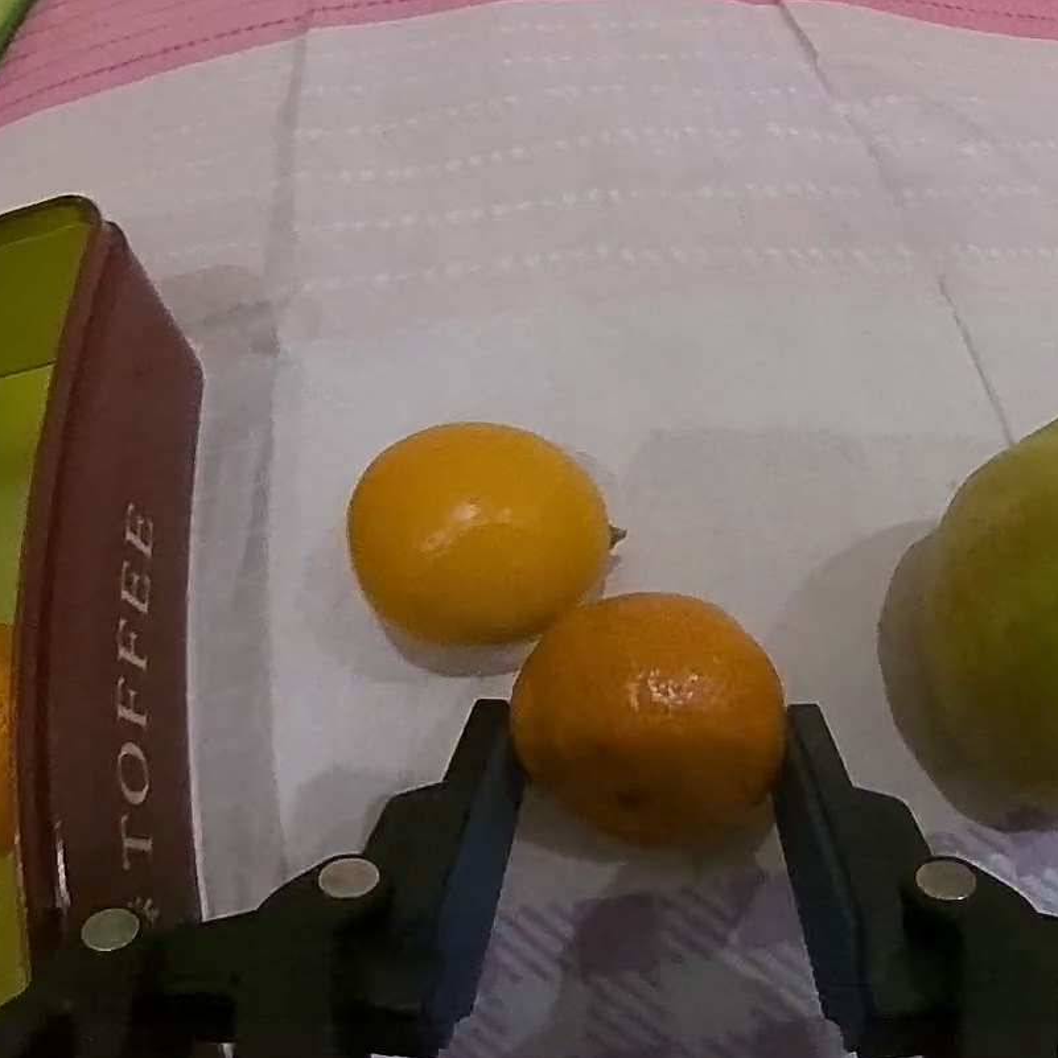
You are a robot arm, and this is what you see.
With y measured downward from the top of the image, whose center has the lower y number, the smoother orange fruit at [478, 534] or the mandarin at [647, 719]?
The smoother orange fruit
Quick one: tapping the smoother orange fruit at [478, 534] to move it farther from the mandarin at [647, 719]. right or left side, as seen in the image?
Right
